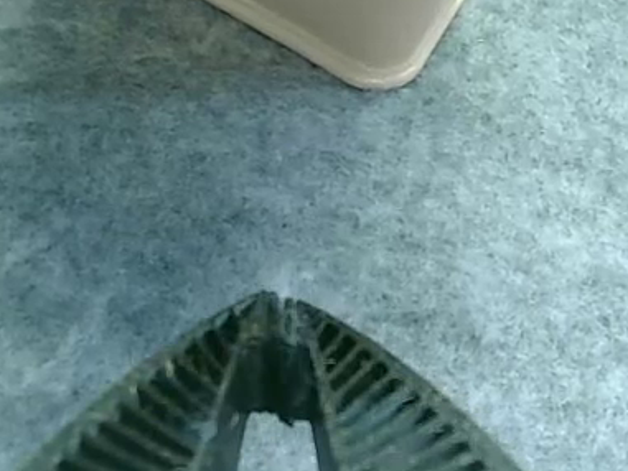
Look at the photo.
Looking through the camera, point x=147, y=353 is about 7.0 in away.
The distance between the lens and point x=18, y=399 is 6.6 in.
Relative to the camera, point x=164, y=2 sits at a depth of 8.9 in.
